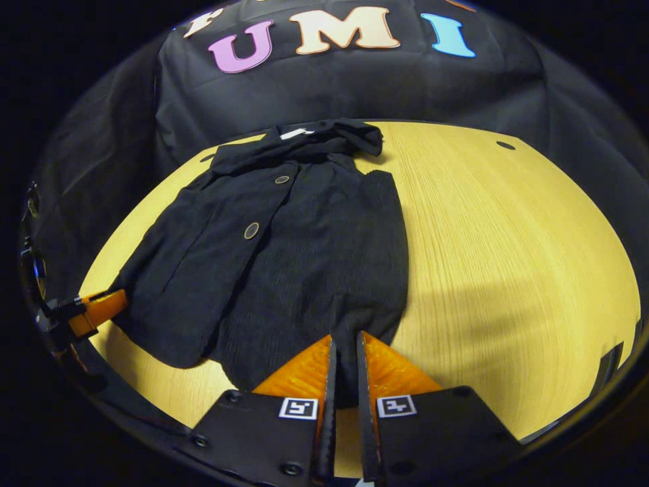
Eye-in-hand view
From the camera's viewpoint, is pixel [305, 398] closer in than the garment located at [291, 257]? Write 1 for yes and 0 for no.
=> 1
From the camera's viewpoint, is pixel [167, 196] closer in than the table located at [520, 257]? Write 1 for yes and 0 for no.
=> 0
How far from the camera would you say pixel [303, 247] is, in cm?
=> approx. 20.8 centimeters
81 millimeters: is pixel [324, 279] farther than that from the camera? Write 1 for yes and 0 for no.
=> 1
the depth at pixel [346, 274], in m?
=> approx. 0.175 meters
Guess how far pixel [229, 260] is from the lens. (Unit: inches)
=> approx. 8.2 inches
